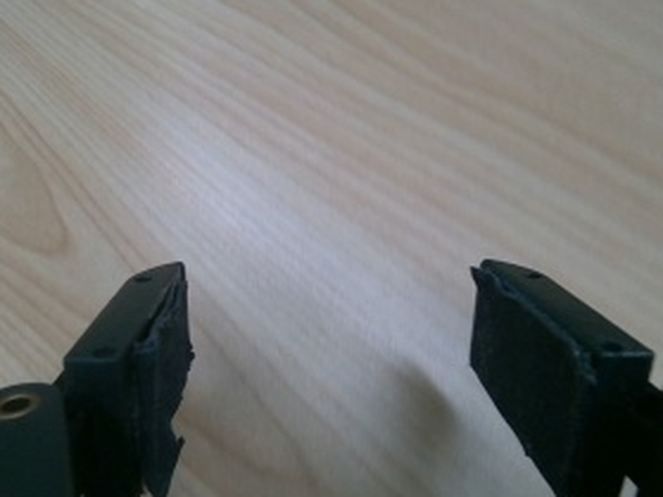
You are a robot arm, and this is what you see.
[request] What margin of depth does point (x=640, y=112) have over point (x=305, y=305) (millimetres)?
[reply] about 55 mm
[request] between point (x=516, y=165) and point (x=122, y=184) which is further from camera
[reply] point (x=516, y=165)
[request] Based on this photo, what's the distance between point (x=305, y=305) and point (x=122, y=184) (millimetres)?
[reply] about 60 mm
